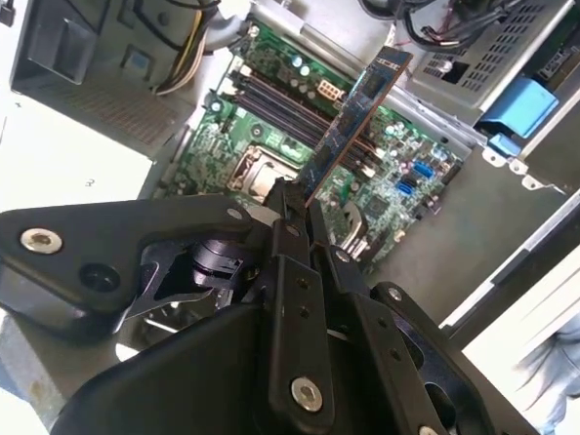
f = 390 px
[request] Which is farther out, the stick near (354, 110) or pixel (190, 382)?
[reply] the stick near (354, 110)
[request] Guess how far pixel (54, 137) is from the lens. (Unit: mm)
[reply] 220 mm
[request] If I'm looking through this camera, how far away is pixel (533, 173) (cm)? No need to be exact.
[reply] 25 cm
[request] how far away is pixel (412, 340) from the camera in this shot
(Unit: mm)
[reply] 102 mm
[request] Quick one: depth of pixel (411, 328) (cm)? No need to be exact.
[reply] 10 cm
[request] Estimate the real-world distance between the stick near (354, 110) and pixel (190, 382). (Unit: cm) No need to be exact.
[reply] 12 cm
